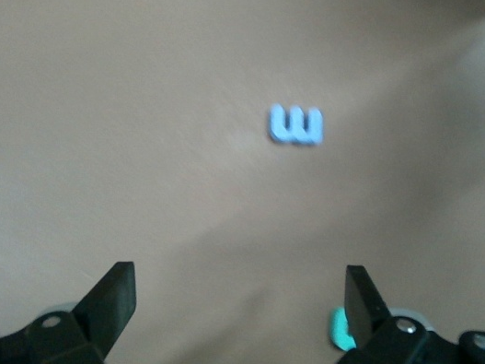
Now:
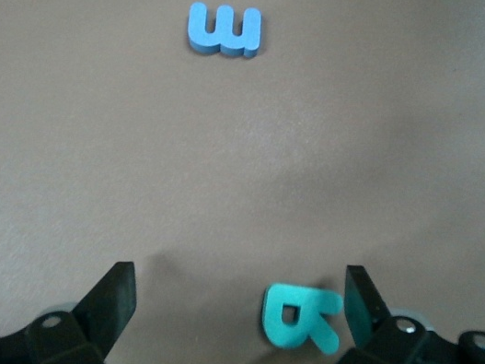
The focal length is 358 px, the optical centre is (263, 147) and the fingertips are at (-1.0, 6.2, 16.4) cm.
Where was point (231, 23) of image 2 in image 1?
[303, 124]
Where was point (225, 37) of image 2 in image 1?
[300, 135]
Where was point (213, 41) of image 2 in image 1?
[290, 137]
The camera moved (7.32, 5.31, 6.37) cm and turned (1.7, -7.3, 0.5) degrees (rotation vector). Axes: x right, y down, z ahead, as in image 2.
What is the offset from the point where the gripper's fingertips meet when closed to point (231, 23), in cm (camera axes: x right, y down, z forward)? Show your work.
In image 1: (303, 124)
Lens distortion: small
Without the rotation = (303, 124) rotated by (-1.7, 7.3, -0.5) degrees = (350, 134)
Disparity in x = 350 - 231 = 119 px
Pixels from centre = 350 - 263 = 87 px
Depth = (focal length * move right - pixels from centre * move ahead) / disparity = (358 * 7.32 - 87 * 6.37) / 119 = (2620.56 - 554.19) / 119 = 2066.37 / 119 = 17.4 cm
Right of the camera = (x - centre x) * depth / focal length = (231 - 263) * 17.4 / 358 = -1.6 cm
Down from the camera = (y - centre y) * depth / focal length = (23 - 147) * 17.4 / 358 = -6.0 cm
Offset = (right, down, depth) - fingertips = (-1.6, -6.0, 17.4) - (-1.0, 6.2, 16.4) = (-0.6, -12.2, 1.0) cm
Between the fingers? no
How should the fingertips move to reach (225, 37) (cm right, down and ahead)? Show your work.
In image 1: (300, 135)
Lens distortion: small
Without the rotation = (300, 135) rotated by (-1.7, 7.3, -0.5) degrees = (347, 145)
Disparity in x = 347 - 225 = 122 px
Pixels from centre = 347 - 263 = 84 px
Depth = (focal length * move right - pixels from centre * move ahead) / disparity = (358 * 7.32 - 84 * 6.37) / 122 = (2620.56 - 535.08) / 122 = 2085.48 / 122 = 17.1 cm
Right of the camera = (x - centre x) * depth / focal length = (225 - 263) * 17.1 / 358 = -1.8 cm
Down from the camera = (y - centre y) * depth / focal length = (37 - 147) * 17.1 / 358 = -5.3 cm
Offset = (right, down, depth) - fingertips = (-1.8, -5.3, 17.1) - (-1.0, 6.2, 16.4) = (-0.8, -11.5, 0.7) cm
Between the fingers? no
